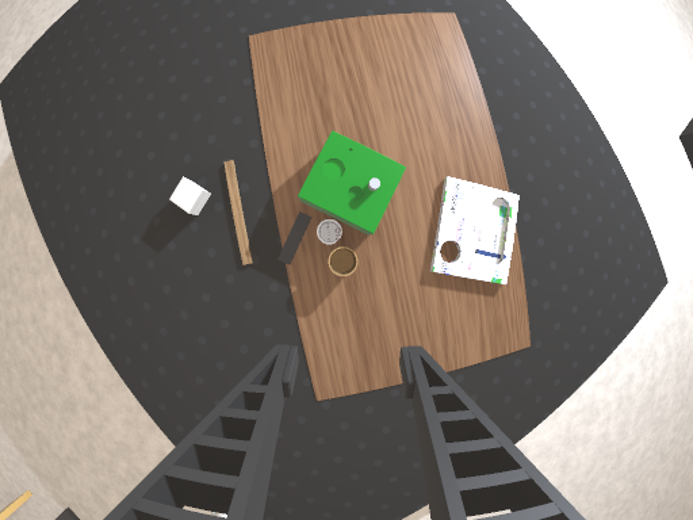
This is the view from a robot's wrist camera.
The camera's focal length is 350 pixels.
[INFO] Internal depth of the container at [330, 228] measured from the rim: 1.2 centimetres
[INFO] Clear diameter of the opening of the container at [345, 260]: 3.3 centimetres
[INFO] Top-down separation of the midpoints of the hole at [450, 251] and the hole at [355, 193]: 15.3 centimetres
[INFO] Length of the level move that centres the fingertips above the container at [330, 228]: 5.7 centimetres
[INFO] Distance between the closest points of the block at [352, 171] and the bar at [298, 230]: 1.3 centimetres
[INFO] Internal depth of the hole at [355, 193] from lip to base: 0.5 centimetres
